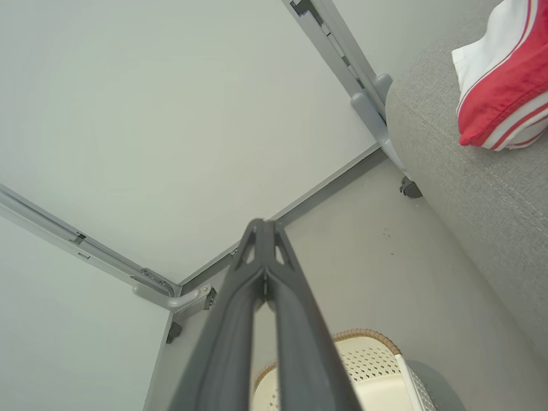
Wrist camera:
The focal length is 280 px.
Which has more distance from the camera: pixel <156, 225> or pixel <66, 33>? pixel <156, 225>
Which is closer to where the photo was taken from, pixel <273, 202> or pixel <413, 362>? pixel <413, 362>
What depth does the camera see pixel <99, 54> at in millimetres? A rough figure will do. 685
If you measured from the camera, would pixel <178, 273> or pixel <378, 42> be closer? pixel <378, 42>
